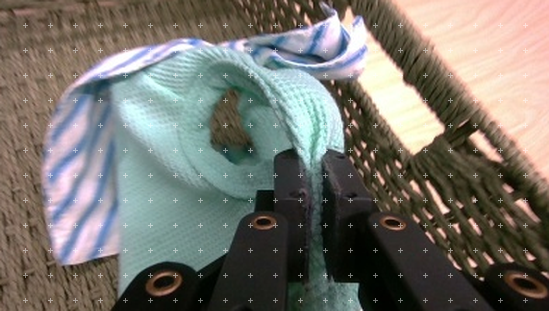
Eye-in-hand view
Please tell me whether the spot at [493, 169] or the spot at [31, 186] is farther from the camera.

spot at [31, 186]

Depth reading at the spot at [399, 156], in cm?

15.9

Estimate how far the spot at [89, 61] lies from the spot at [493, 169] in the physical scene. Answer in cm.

25.8

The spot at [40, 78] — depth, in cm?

21.3

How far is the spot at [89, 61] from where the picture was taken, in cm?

22.6

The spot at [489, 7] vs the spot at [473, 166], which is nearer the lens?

spot at [473, 166]

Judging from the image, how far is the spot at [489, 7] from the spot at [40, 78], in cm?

47.6

